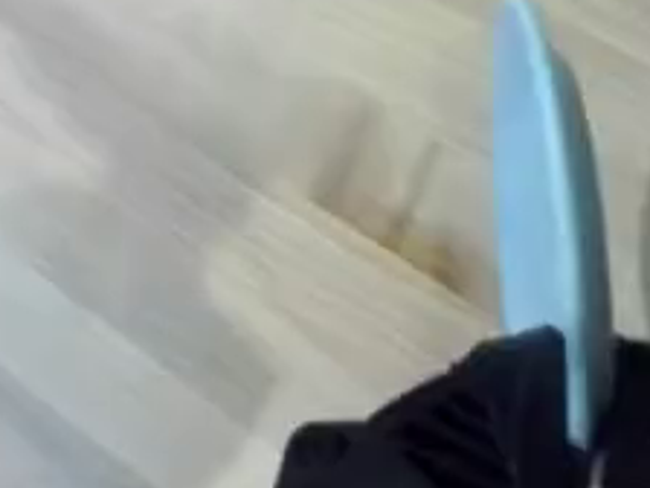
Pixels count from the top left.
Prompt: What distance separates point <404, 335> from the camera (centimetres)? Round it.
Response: Roughly 40 cm.

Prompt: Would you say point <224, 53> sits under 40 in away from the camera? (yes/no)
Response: Yes.

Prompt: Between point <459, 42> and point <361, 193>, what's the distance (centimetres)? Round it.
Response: Roughly 7 cm.

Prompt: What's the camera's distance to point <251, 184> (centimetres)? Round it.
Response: Roughly 44 cm.

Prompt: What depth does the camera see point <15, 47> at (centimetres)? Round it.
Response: Roughly 51 cm.

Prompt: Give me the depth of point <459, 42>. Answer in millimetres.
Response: Roughly 396 mm.

